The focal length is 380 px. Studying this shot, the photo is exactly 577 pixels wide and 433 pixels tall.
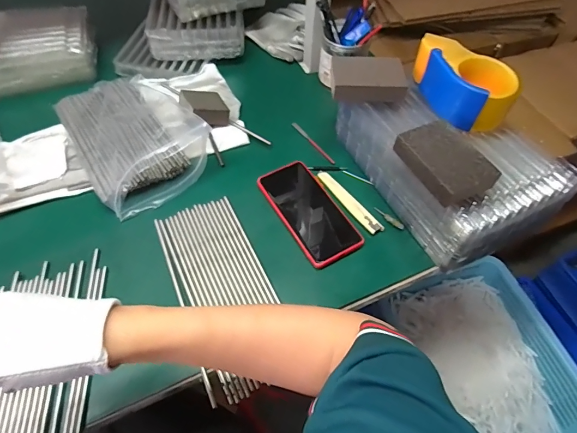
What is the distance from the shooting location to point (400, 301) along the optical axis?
0.787m

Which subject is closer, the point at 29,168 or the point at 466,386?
the point at 29,168

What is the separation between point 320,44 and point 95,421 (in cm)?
61.4

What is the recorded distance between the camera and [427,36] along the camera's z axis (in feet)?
1.637

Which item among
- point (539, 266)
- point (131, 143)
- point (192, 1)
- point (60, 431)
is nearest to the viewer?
point (60, 431)

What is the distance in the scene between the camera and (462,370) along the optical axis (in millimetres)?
693

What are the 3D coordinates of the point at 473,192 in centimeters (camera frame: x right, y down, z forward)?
(20.3, -2.6, 41.6)

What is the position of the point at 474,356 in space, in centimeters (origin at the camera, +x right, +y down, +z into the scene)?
(34.3, 25.9, 69.8)

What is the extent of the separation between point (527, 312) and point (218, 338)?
2.282 feet

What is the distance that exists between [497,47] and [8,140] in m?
1.109

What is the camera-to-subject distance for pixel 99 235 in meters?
0.507

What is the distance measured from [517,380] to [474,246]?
0.417 m

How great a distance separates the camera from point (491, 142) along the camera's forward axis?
494 mm

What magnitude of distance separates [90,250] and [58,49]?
14.38 inches

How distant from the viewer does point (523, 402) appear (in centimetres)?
67.4

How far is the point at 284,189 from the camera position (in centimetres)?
96.6

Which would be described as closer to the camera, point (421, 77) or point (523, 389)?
point (421, 77)

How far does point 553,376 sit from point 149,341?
74.8cm

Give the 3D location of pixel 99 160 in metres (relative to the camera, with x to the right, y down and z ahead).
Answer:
(-0.270, -0.080, 0.541)

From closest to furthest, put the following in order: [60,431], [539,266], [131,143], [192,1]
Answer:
1. [60,431]
2. [131,143]
3. [192,1]
4. [539,266]

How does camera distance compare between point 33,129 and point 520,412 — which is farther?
point 520,412

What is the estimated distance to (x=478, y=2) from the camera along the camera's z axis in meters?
0.954

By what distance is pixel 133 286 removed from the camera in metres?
0.467
